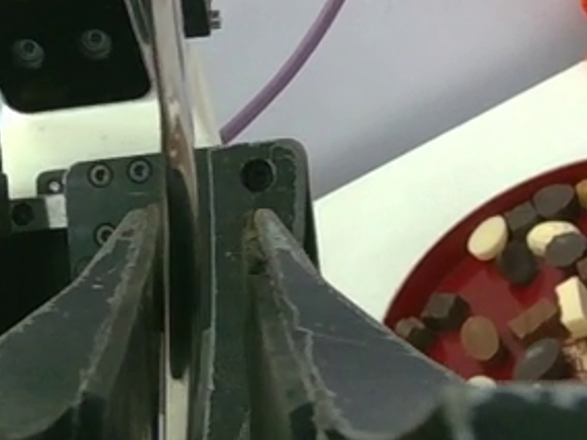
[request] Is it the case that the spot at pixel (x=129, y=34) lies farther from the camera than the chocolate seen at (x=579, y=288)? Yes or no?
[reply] No.
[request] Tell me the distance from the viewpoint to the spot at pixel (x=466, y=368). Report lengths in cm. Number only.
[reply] 63.7
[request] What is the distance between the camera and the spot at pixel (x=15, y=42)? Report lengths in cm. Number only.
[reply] 22.0
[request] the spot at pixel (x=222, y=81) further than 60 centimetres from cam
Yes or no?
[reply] Yes.
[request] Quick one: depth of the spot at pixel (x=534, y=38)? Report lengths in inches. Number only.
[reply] 33.4
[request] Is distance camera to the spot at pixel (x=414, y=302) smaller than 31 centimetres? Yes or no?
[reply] No.
